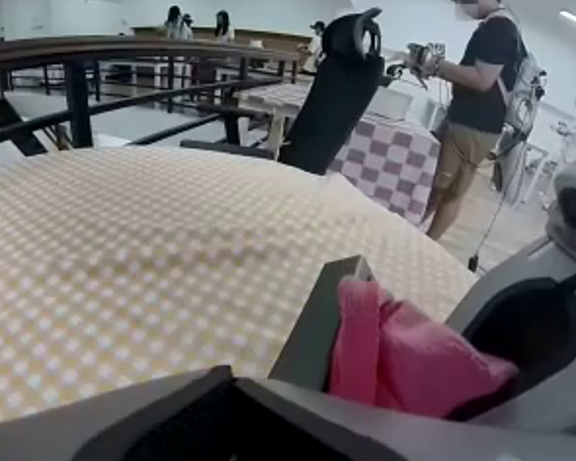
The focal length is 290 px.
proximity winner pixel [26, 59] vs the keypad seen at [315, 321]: The keypad seen at [315, 321].
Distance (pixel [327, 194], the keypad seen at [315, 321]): 40 cm.
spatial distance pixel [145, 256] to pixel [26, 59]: 74 cm.
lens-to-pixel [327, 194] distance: 55 cm.
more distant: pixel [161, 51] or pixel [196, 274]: Pixel [161, 51].
